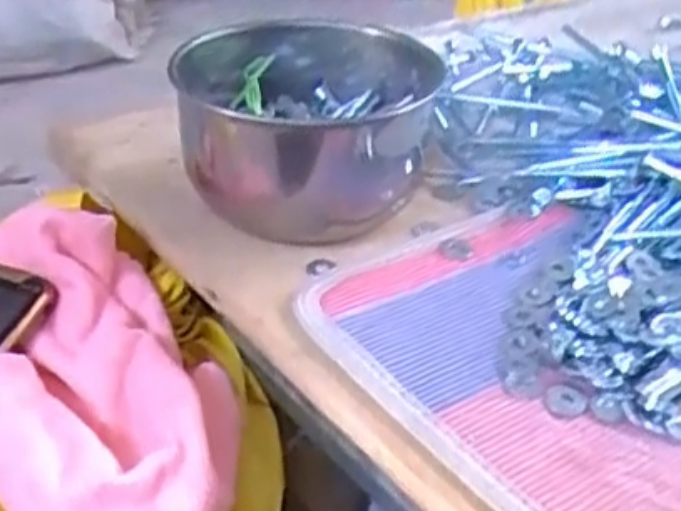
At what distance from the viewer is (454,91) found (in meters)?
0.789

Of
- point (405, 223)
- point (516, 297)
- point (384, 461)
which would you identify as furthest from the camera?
point (405, 223)

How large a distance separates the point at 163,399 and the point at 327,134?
7.12 inches

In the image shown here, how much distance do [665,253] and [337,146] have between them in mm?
207

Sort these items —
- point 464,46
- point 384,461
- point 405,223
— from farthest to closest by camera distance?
1. point 464,46
2. point 405,223
3. point 384,461

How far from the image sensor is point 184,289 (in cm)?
61.1

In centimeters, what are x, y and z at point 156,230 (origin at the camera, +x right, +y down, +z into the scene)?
(-11.5, -1.6, 58.1)

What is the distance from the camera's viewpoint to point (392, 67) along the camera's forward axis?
2.196 ft

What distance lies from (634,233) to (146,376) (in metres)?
0.309

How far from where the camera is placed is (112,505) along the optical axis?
45.3 cm

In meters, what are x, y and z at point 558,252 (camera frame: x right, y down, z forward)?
(0.133, -0.002, 0.575)

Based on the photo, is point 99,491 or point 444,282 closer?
point 99,491

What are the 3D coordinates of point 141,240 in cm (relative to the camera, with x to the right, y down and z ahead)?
(-12.5, -0.9, 58.2)

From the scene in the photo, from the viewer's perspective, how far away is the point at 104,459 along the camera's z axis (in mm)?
460

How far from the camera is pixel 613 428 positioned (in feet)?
1.450

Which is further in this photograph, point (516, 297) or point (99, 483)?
point (516, 297)

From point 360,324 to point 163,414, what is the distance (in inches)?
4.58

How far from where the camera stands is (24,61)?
2030 millimetres

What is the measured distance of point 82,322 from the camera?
559 mm

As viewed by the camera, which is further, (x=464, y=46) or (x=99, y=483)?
(x=464, y=46)

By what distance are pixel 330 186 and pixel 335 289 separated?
93 mm

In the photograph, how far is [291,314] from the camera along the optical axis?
1.686 ft

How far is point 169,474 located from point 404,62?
1.153 ft
